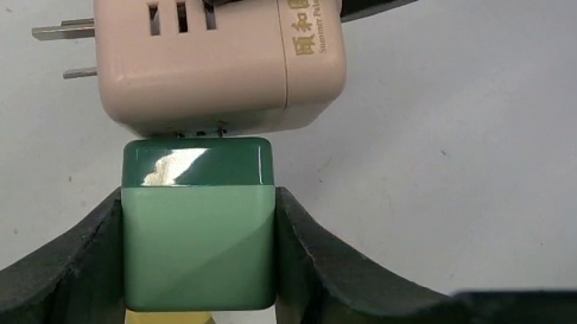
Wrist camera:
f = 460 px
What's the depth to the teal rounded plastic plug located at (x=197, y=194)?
approx. 12.2 centimeters
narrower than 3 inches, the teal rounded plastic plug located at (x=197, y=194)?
yes
